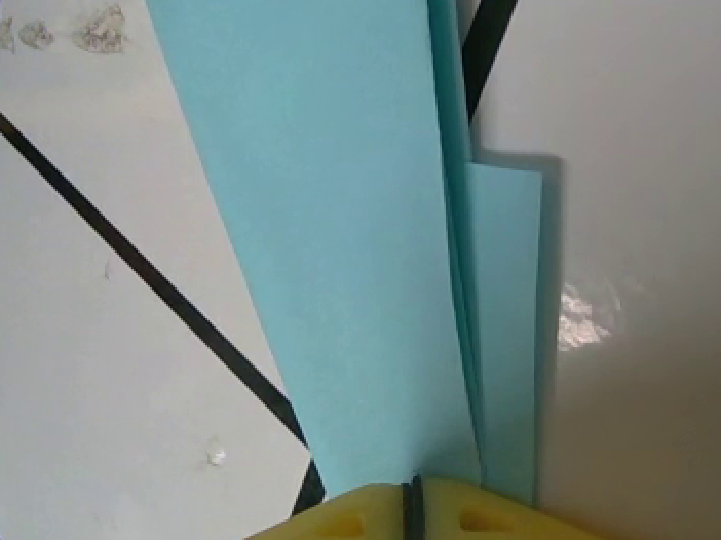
From the viewpoint of this shot, is the paper plane at pixel 288,76 under 5 cm away? Reply YES or NO.
NO.

From the viewpoint of this shot, is the table at pixel 52,35 under 10 cm away? Reply YES or NO.
NO.

From the viewpoint of this shot, is point 545,48 under 4.9 cm away? Reply YES or NO.
NO.

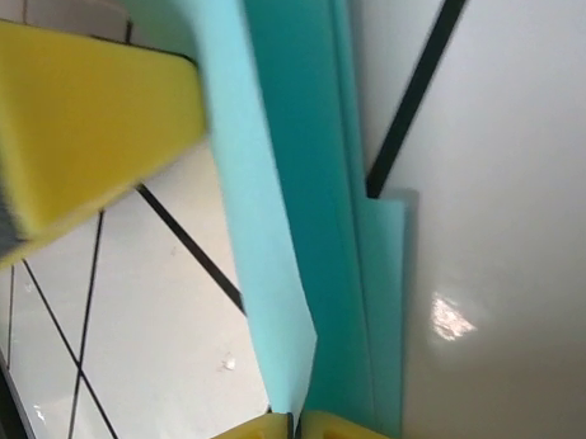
From the viewpoint of this shot, is the folds at pixel 304,199 under 5.6 cm away? Reply YES or NO.
NO.

From the viewpoint of this shot, is point 290,273 under 4 cm away? Reply YES or NO.
NO.

From the viewpoint of this shot, is point 38,183 under 10 cm away? Reply YES or NO.
YES.

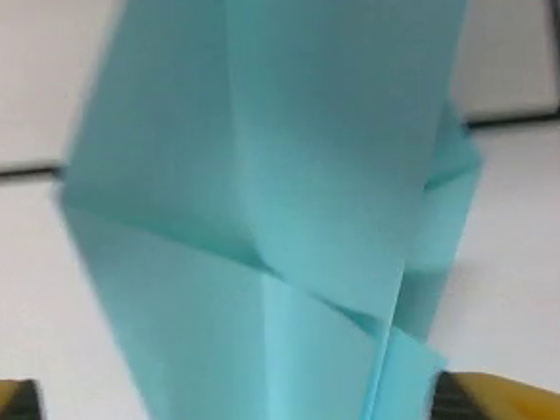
From the viewpoint of this shot, is the plane at pixel 279,150 under 10 cm away? Reply YES or NO.
NO.

From the viewpoint of this shot, is point 39,275 under 36 cm away? Reply YES or NO.
YES.

From the viewpoint of this shot, is point 292,411 under 29 cm away? Reply YES or NO.
YES.

